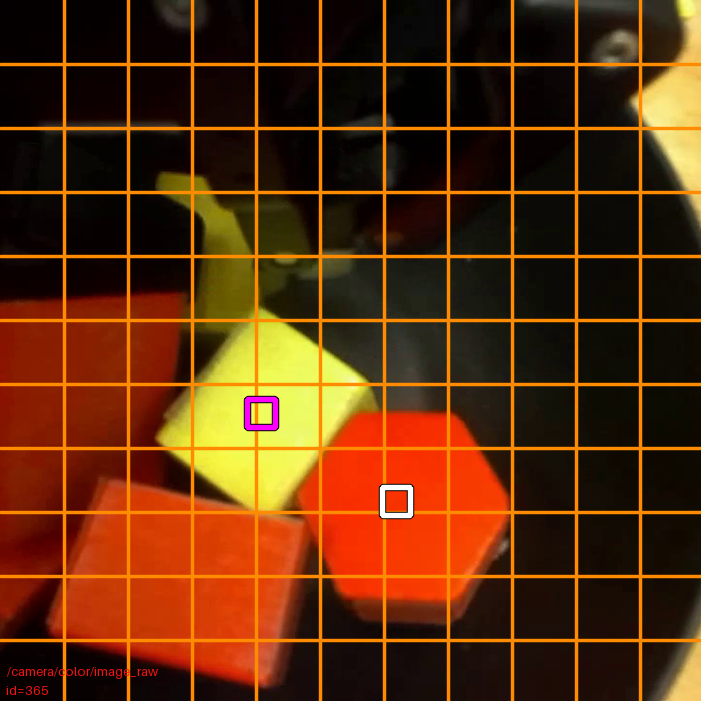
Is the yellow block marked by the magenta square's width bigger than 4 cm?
no
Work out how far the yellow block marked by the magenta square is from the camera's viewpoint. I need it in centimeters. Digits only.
13.7
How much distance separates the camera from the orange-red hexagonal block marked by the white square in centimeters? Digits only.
12.8
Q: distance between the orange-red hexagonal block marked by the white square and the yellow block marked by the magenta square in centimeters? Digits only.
3.1
